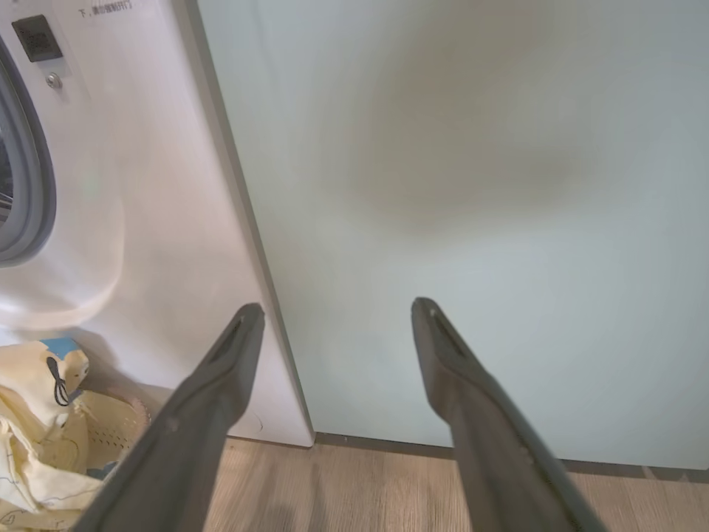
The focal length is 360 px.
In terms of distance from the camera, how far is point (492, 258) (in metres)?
0.225

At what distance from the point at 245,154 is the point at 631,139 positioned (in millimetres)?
195

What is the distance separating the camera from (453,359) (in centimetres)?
8.2

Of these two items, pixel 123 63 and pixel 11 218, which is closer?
pixel 123 63

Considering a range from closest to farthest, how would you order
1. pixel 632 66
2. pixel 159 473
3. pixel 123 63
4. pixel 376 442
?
pixel 159 473 → pixel 632 66 → pixel 123 63 → pixel 376 442

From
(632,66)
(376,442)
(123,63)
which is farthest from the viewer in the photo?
(376,442)

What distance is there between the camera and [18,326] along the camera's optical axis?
0.373 meters

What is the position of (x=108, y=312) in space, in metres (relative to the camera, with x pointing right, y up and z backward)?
(-0.225, -0.044, -0.320)

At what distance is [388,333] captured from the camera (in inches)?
11.23

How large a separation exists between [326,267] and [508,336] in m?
0.144

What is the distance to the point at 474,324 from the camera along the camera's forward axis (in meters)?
0.265

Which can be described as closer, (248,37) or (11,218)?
(248,37)

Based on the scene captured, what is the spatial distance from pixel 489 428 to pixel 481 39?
154 millimetres

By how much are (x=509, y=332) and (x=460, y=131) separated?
158 mm

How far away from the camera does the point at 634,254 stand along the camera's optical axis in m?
0.210

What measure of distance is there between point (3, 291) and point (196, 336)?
23.9 centimetres

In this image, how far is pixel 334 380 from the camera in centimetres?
34.1

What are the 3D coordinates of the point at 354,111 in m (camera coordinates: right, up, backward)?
(0.001, 0.076, -0.178)

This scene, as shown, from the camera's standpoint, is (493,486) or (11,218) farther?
(11,218)

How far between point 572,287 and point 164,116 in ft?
0.867

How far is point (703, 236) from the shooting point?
7.76 inches

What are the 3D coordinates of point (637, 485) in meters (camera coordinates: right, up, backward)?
(0.346, -0.268, -0.433)

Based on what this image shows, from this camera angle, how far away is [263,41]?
0.532 ft
